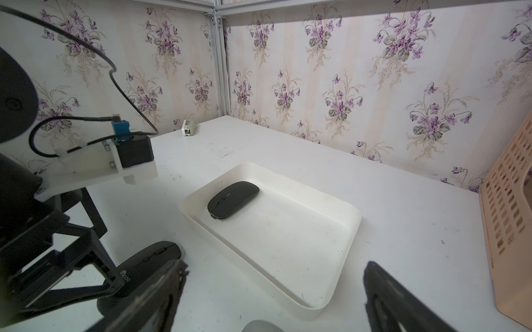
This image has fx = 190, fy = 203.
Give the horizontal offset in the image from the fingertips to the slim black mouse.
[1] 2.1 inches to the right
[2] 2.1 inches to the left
2
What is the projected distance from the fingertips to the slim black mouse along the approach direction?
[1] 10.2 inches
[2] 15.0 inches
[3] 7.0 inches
1
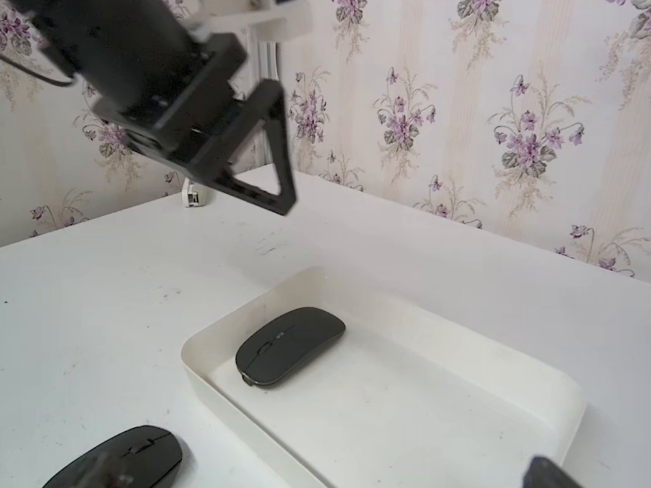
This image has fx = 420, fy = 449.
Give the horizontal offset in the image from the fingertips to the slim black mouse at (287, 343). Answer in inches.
0.7 inches to the left.
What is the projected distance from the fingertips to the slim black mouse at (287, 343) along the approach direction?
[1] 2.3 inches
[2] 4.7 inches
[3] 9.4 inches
3
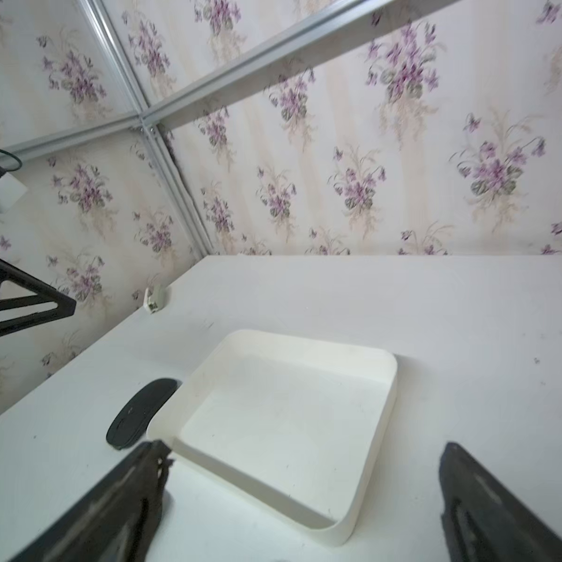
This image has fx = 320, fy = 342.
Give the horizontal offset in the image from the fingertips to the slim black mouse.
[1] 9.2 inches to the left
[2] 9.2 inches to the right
1
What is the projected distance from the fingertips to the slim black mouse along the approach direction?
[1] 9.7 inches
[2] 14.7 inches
1
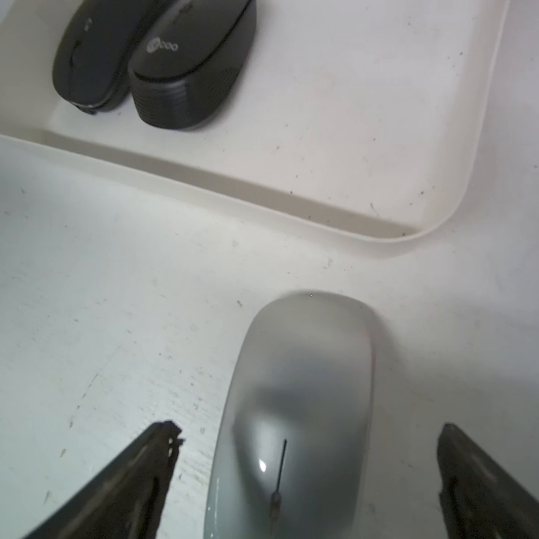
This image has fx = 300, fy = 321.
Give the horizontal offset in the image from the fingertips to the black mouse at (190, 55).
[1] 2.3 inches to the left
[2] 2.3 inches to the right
1
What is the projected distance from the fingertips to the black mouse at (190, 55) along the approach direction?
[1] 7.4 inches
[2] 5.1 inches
2
